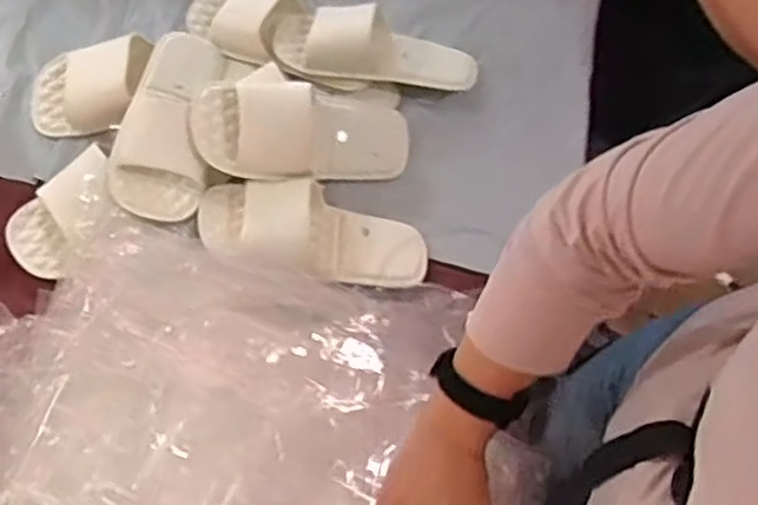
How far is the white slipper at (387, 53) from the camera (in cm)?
82.0
